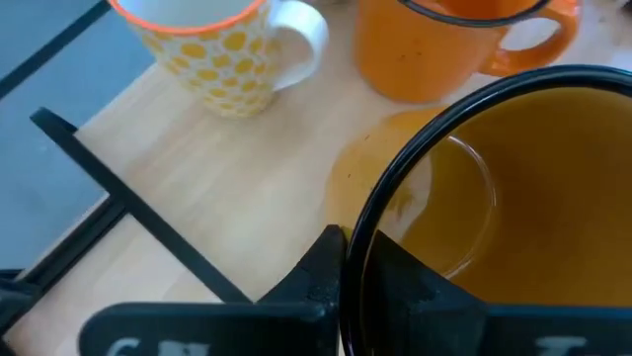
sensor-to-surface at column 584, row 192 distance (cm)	12
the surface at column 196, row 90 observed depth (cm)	19
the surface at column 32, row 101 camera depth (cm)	125
